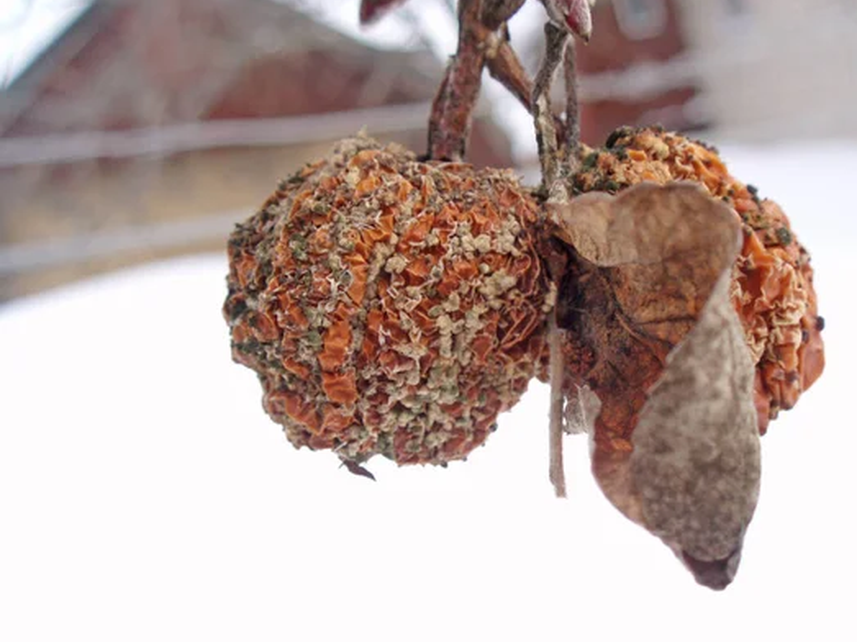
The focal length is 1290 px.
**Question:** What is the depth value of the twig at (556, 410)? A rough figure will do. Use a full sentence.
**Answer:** The depth of the twig at (556, 410) is 16 cm.

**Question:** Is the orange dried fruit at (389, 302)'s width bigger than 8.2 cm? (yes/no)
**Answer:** no

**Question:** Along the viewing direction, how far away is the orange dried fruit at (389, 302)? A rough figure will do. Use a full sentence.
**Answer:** Along the camera's viewing axis, the orange dried fruit at (389, 302) is 17 cm out.

